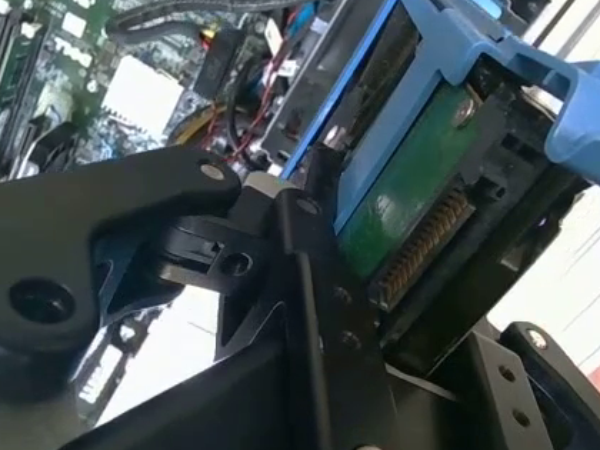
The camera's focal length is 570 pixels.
Query: How far into the scene is the spot at pixel (413,352), counting from the camera? Use cm. A rough figure will do.
Result: 10cm
Query: How far into the scene is the spot at pixel (567,179), counting from the camera? Use cm. A rough figure will do.
Result: 8cm
Query: How far into the scene is the spot at pixel (35,413), counting from the camera? Use cm. A rough figure will do.
Result: 7cm
Query: How far into the scene is the spot at pixel (289,63), counting from the camera? Use cm. A rough figure will do.
Result: 32cm
